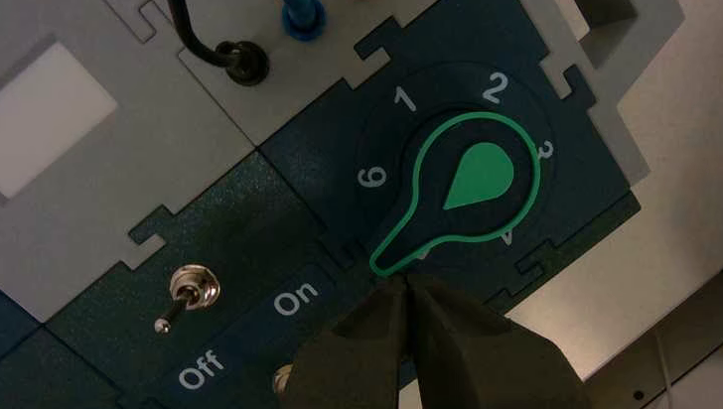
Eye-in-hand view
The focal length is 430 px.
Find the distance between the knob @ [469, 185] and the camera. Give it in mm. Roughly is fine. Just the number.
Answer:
133
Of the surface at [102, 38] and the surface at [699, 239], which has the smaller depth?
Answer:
surface at [102, 38]
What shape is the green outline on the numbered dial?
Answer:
It's a teardrop, rounded at one end and narrowing to a point at the other.
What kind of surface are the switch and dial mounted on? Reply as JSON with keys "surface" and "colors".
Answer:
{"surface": "panel of interlocking puzzle-like tiles", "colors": ["dark blue-green", "grey"]}
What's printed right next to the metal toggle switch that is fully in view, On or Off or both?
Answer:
both On and Off
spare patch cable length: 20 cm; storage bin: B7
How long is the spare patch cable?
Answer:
The spare patch cable is 20 cm long.
